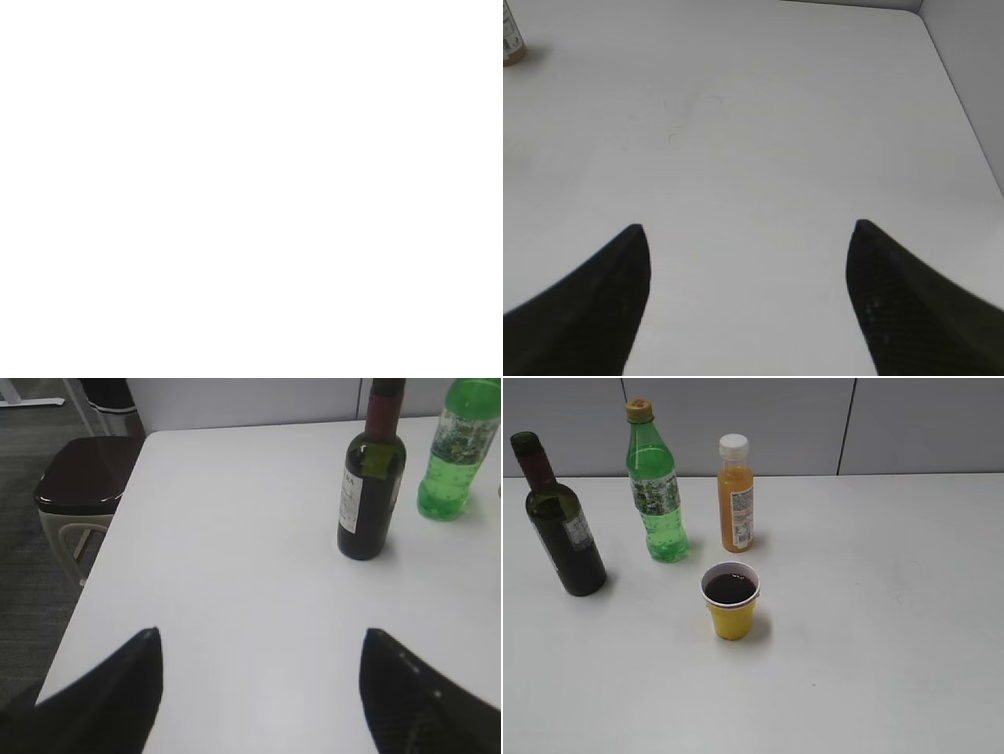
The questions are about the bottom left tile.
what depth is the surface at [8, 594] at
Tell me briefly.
The range from the camera to the surface at [8, 594] is 138.9 cm.
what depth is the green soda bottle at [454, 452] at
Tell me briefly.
The range from the camera to the green soda bottle at [454, 452] is 46.2 cm.
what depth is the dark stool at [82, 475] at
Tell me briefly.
The range from the camera to the dark stool at [82, 475] is 101.9 cm.
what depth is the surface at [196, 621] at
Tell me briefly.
The range from the camera to the surface at [196, 621] is 47.2 cm.
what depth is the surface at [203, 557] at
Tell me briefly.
The range from the camera to the surface at [203, 557] is 53.5 cm.
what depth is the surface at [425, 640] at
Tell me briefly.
The range from the camera to the surface at [425, 640] is 43.4 cm.
